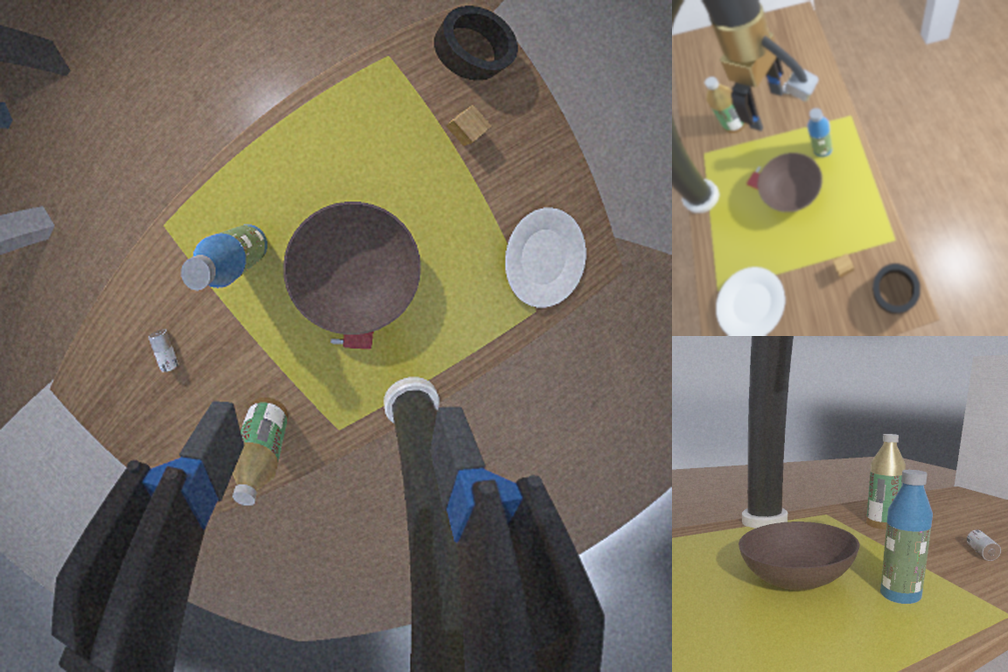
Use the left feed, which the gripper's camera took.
[INFO] depth at the block near (x=468, y=127): 307 mm
[INFO] depth at the plug near (x=356, y=340): 456 mm
[INFO] depth at the battery near (x=162, y=350): 456 mm
[INFO] depth at the bottle near (x=225, y=257): 290 mm
[INFO] depth at the plate near (x=544, y=257): 400 mm
[INFO] depth at the bowl near (x=351, y=267): 422 mm
[INFO] d(the plate near (x=544, y=257), the block near (x=468, y=127)): 228 mm
